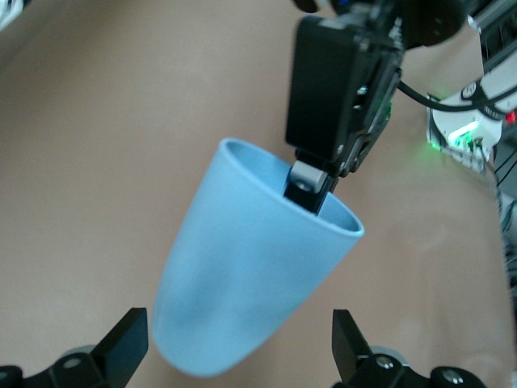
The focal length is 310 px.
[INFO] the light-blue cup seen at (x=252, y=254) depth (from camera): 22 cm
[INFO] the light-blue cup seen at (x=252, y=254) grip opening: 11 cm
